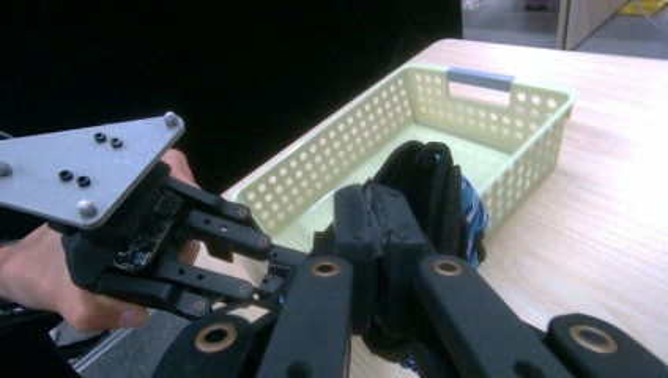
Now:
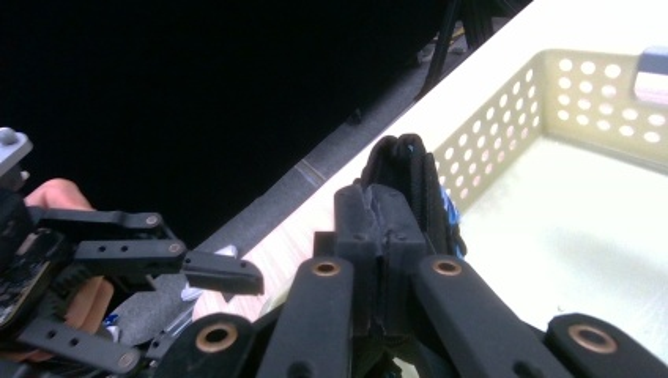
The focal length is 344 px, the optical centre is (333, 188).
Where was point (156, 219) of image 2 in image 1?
moved
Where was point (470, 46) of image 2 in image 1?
hidden
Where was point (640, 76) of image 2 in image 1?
[452, 84]
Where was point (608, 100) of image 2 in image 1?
[439, 97]
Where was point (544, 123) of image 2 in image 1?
[414, 114]
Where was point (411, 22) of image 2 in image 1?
[361, 64]
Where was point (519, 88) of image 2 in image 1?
[394, 89]
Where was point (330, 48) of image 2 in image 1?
[291, 75]
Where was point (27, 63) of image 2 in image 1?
[34, 56]
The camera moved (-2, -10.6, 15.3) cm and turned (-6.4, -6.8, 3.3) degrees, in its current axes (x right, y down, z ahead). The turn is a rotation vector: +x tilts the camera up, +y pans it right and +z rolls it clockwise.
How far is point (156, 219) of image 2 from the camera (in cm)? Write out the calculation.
Same point in image 1: it moved, so can't triangulate
Estimated depth ≈ 18.1 cm
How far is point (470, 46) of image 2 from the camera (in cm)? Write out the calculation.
Same point in image 1: hidden, so can't triangulate
Estimated depth ≈ 112.2 cm
